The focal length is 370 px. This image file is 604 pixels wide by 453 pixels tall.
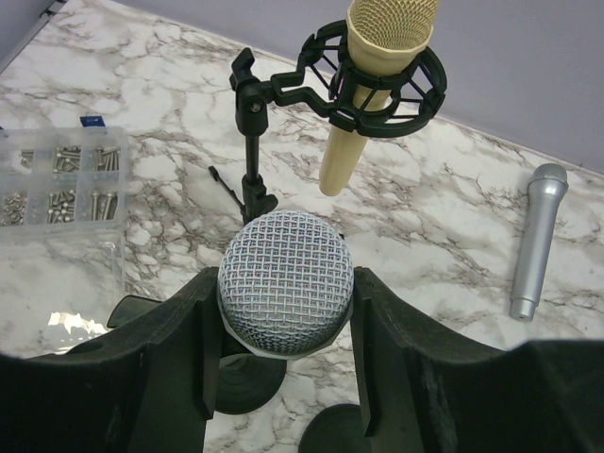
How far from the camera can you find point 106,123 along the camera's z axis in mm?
510

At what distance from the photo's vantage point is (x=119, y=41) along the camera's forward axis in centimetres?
56.4

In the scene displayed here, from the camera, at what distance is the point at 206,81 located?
556mm

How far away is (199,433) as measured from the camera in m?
0.11

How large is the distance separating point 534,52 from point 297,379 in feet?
1.62

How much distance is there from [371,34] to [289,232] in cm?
14.7

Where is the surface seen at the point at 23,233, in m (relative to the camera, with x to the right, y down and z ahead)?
(-0.309, 0.006, 0.402)

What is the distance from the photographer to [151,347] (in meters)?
0.07

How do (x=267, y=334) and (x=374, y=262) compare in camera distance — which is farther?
(x=374, y=262)

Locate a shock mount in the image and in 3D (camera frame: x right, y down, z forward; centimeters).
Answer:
(415, 91), at (7.7, -9.6, 25.7)

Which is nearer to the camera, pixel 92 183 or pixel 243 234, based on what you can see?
pixel 243 234

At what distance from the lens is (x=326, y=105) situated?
0.23 metres

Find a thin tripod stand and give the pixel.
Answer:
(253, 160)

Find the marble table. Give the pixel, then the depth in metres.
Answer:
(444, 217), 0.519 metres

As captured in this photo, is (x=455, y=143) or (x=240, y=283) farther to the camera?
(x=455, y=143)

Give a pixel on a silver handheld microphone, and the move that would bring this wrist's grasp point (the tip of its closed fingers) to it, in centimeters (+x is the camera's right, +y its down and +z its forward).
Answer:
(536, 241), offset (31.6, -0.3, 34.1)

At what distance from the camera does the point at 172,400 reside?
0.09 m

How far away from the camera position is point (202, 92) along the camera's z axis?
54.7 cm

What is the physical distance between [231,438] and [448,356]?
39.7 centimetres

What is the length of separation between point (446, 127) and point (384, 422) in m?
0.57

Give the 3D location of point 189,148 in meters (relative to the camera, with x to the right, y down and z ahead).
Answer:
(-0.159, -0.110, 0.510)

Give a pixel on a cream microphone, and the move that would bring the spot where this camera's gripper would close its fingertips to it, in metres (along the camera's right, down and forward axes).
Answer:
[340,156], offset (0.037, -0.083, 0.175)
